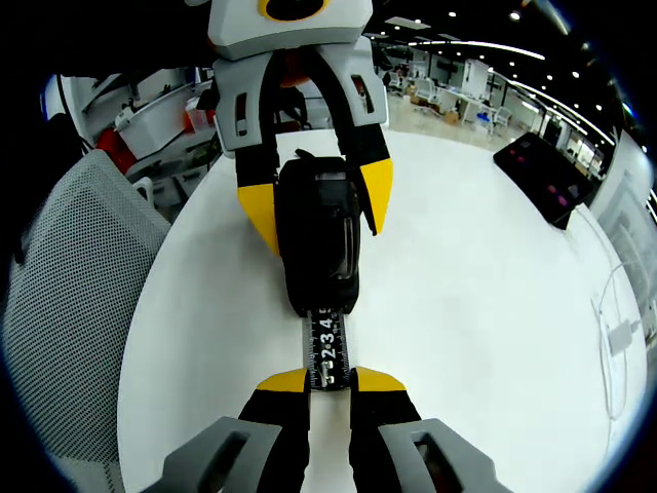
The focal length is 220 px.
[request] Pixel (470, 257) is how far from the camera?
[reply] 186 millimeters.
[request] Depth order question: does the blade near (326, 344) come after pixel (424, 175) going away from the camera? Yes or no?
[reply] No.
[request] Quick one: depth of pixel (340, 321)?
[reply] 138 millimeters.
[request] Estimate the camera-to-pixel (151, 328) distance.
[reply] 140 millimeters.
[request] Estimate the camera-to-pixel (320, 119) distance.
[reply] 933 millimeters.
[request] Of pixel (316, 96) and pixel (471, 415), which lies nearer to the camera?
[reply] Pixel (471, 415).
